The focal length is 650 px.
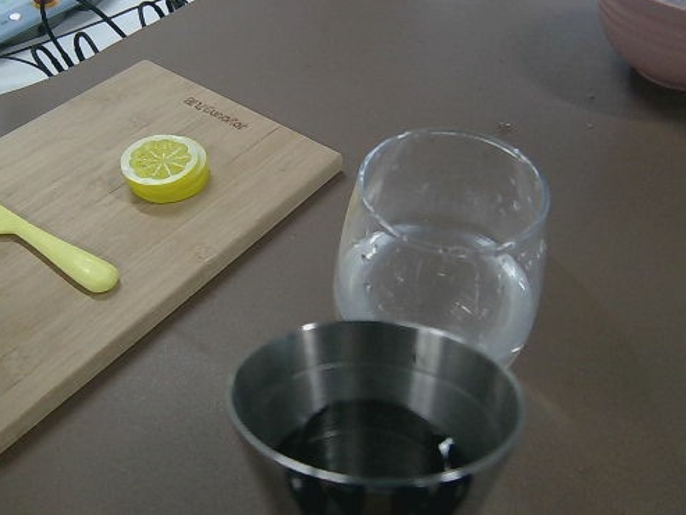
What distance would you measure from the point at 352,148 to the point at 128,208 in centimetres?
19.0

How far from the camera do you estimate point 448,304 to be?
224mm

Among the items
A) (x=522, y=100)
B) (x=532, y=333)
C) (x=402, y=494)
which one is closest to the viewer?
(x=402, y=494)

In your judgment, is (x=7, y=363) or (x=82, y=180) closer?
(x=7, y=363)

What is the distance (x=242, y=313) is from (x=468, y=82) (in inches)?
13.05

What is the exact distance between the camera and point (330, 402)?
0.207 meters

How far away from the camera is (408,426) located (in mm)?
206

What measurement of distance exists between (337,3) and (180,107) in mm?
263

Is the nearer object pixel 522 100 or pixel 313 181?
pixel 313 181

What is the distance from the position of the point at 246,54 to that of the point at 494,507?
1.574ft

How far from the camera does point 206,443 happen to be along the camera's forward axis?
36.1 centimetres

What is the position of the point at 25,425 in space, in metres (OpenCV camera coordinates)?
(-0.178, 0.094, 0.357)

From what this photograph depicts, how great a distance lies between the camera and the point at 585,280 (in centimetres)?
44.8

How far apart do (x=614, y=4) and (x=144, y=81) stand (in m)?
0.420

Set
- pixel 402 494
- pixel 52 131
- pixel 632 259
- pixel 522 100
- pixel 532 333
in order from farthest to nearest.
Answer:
pixel 522 100, pixel 52 131, pixel 632 259, pixel 532 333, pixel 402 494

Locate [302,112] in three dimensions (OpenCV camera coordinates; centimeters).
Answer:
(-3.6, -13.0, 57.5)

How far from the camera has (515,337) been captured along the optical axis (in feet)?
0.781

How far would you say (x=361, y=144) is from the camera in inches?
21.46

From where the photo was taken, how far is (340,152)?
0.538m

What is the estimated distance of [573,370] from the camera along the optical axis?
39.9cm

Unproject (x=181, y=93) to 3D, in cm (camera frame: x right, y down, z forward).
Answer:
(-14.4, -14.6, 56.8)

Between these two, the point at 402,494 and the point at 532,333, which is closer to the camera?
the point at 402,494
